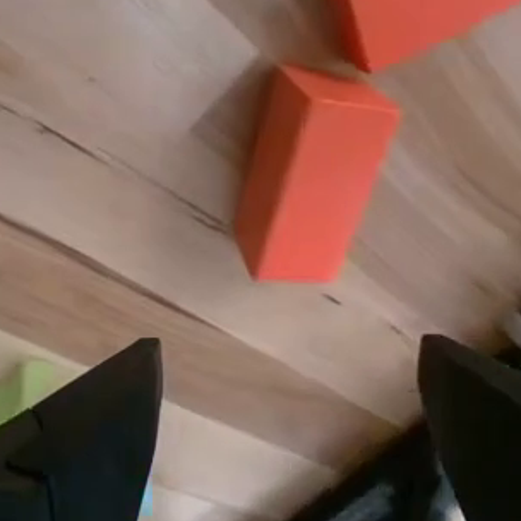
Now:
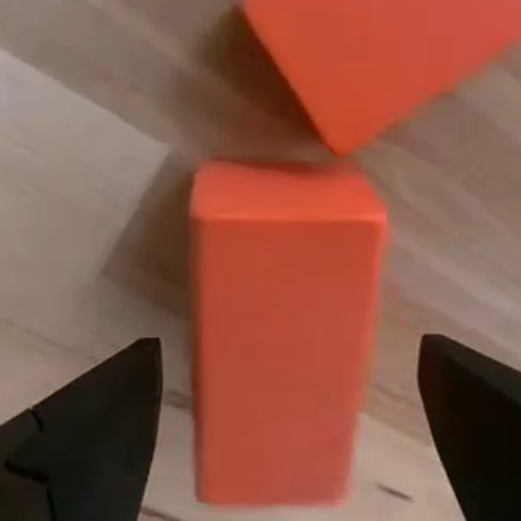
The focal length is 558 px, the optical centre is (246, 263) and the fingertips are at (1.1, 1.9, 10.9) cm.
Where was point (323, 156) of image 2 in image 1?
[346, 74]
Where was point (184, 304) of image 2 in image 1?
[241, 158]
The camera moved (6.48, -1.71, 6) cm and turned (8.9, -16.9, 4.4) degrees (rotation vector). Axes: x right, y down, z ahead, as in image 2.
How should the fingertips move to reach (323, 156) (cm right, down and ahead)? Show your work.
Same point in image 1: (346, 74)
Lens distortion: small
With the camera's turn undone = (346, 74) rotated by (-8.9, 16.9, -4.4) degrees = (509, 140)
Shift in x = 509 - 323 = 186 px
Pixels from centre = 509 - 246 = 263 px
Depth = (focal length · move right - pixels from centre · move ahead) / shift = (558 · 6.48 - 263 · 6) / 186 = (3615.84 - 1578) / 186 = 2037.84 / 186 = 11.0 cm
Right of the camera = (x - centre x) · depth / focal length = (323 - 246) · 11.0 / 558 = 1.5 cm
Down from the camera = (y - centre y) · depth / focal length = (156 - 263) · 11.0 / 558 = -2.1 cm
From the fingertips = (right, down, depth) - fingertips = (1.5, -2.1, 11.0) - (1.1, 1.9, 10.9) = (0.4, -4.0, 0.1) cm
Between the fingers? no
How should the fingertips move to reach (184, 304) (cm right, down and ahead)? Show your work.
Same point in image 1: (241, 158)
Lens distortion: small
With the camera's turn undone = (241, 158) rotated by (-8.9, 16.9, -4.4) degrees = (404, 238)
Shift in x = 404 - 184 = 220 px
Pixels from centre = 404 - 246 = 158 px
Depth = (focal length · move right - pixels from centre · move ahead) / shift = (558 · 6.48 - 158 · 6) / 220 = (3615.84 - 948) / 220 = 2667.84 / 220 = 12.1 cm
Right of the camera = (x - centre x) · depth / focal length = (184 - 246) · 12.1 / 558 = -1.3 cm
Down from the camera = (y - centre y) · depth / focal length = (304 - 263) · 12.1 / 558 = 0.9 cm
From the fingertips = (right, down, depth) - fingertips = (-1.3, 0.9, 12.1) - (1.1, 1.9, 10.9) = (-2.4, -1.0, 1.2) cm
Between the fingers? maybe
